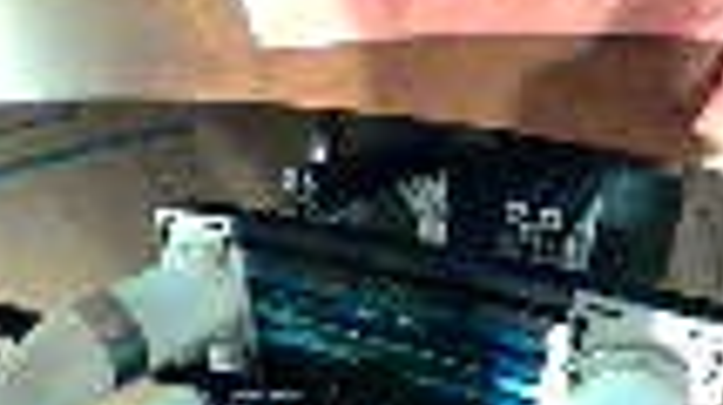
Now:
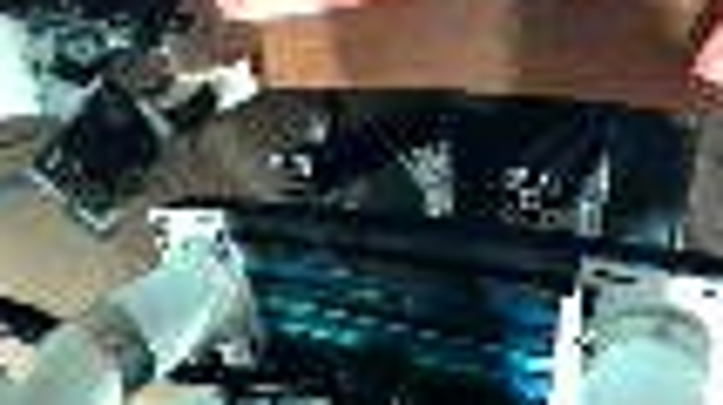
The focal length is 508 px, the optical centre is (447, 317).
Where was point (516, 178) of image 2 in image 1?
[516, 212]
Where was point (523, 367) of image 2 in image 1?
[510, 393]
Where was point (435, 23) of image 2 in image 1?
[448, 65]
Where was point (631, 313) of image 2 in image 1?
[617, 345]
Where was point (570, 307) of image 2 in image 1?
[560, 335]
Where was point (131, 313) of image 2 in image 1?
[129, 308]
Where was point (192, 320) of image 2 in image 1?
[188, 321]
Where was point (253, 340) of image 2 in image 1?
[245, 347]
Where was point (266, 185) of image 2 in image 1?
[268, 198]
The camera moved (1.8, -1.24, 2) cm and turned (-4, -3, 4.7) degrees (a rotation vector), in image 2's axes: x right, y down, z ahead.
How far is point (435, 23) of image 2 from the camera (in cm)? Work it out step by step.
In image 1: (448, 65)
Lens distortion: too large to triangulate
Depth by eye ≈ 26.0 cm
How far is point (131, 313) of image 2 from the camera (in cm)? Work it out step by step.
In image 1: (129, 308)
Lens distortion: too large to triangulate
Depth by eye ≈ 42.5 cm
